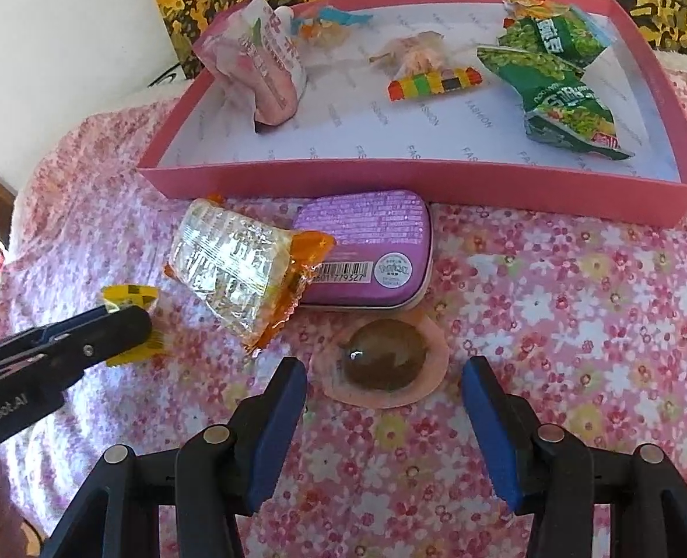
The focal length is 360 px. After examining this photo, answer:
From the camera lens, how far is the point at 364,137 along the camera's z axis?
0.560 feet

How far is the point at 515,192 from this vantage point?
0.388ft

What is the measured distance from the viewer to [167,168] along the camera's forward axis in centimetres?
16.7

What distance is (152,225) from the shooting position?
0.677 feet

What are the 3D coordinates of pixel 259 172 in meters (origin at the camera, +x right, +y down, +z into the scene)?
(-0.037, -0.045, 0.148)

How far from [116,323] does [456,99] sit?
0.649ft

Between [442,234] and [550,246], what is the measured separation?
44 mm

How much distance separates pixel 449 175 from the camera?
0.120 metres

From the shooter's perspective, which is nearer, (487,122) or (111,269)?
(487,122)

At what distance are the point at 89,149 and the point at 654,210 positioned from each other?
43.2 cm

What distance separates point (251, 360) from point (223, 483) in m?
0.078

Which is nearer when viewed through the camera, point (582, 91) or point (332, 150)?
point (582, 91)

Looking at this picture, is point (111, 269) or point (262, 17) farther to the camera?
point (111, 269)

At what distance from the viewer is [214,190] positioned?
0.176 meters

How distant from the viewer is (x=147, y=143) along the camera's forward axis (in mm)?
253

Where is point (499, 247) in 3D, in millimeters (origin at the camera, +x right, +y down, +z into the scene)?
(60, -12, 129)

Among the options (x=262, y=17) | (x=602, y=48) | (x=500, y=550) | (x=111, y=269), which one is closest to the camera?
(x=500, y=550)

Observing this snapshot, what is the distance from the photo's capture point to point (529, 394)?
0.104 meters

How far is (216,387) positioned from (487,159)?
0.508 ft

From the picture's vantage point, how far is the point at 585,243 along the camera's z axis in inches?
4.58

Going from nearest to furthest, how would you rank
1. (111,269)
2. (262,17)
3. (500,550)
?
(500,550) → (262,17) → (111,269)

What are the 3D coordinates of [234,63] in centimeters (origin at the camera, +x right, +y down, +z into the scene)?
(-5.9, -10.7, 15.2)

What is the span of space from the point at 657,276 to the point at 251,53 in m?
0.212
